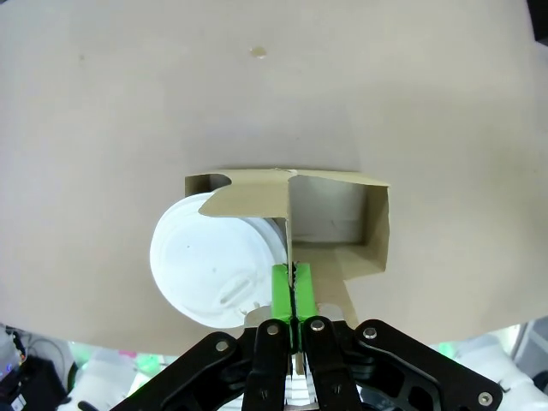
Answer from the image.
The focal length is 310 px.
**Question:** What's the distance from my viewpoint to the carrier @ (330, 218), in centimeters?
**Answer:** It's 36.5 centimeters away.

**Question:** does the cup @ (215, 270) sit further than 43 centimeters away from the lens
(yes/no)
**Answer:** No.

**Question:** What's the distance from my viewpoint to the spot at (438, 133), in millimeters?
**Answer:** I'd say 345 millimeters.

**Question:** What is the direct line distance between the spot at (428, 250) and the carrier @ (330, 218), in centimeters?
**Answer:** My estimate is 14.3 centimeters.

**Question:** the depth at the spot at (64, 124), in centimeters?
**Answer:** Around 34.8 centimeters.

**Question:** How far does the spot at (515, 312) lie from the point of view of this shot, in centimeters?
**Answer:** Estimated at 39.2 centimeters.

